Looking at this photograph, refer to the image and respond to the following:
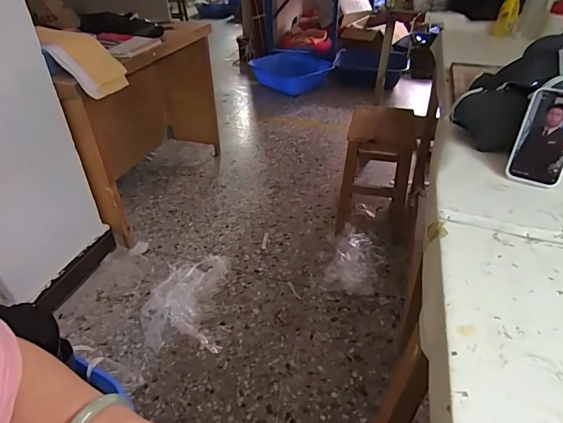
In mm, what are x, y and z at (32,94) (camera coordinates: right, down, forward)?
(-772, -362, 1191)

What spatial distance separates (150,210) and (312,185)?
0.813m

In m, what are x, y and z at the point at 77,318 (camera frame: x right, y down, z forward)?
(-0.694, 0.362, 1.306)

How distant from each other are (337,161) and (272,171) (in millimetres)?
371

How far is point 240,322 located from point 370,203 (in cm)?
89.9

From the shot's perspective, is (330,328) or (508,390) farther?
(330,328)

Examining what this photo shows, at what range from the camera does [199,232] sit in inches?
66.61

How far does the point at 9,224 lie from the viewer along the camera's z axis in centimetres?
113.6

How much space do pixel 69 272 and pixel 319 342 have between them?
2.970 feet

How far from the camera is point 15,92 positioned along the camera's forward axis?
3.898 ft

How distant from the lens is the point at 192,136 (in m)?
2.270

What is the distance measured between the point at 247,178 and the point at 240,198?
21.5 cm

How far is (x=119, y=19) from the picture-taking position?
1742 millimetres

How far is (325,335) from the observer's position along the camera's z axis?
125.0 cm

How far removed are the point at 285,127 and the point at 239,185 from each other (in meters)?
0.747

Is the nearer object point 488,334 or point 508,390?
point 508,390

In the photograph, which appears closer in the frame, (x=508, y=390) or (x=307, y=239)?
(x=508, y=390)

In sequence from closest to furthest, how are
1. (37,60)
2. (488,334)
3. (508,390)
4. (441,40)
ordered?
(508,390)
(488,334)
(37,60)
(441,40)

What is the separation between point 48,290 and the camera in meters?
1.281

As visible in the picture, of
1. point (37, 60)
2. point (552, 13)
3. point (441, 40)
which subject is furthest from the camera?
point (441, 40)

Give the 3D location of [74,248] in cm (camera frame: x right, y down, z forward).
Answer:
(-74.0, 13.0, 137.0)

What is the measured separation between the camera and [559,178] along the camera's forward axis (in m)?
0.633

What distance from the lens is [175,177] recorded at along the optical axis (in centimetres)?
206.9
